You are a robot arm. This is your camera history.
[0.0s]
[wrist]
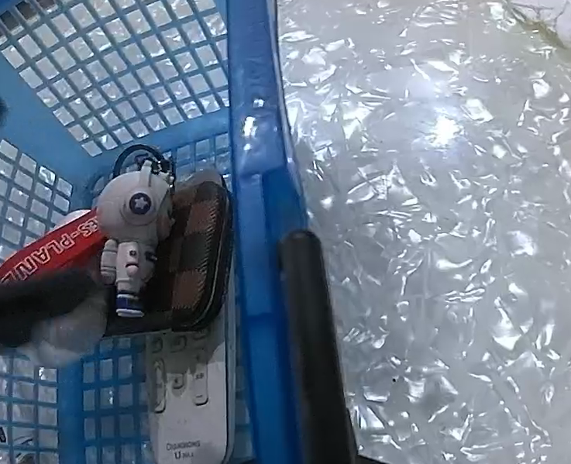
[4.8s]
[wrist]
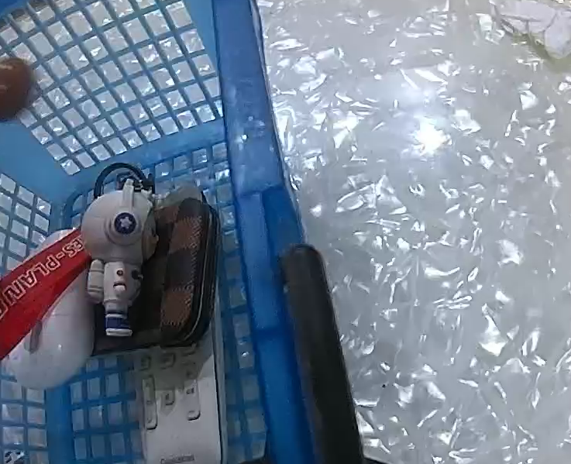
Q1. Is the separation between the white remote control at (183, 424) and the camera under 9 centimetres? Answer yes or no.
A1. No

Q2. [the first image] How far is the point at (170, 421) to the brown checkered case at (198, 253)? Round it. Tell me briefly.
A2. Around 7 centimetres.

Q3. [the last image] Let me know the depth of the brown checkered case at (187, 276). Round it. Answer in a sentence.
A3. The depth is 18 centimetres.

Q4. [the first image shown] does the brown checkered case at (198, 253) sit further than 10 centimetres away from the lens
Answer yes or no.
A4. Yes

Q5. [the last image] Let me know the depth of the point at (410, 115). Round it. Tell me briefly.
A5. Approximately 25 centimetres.

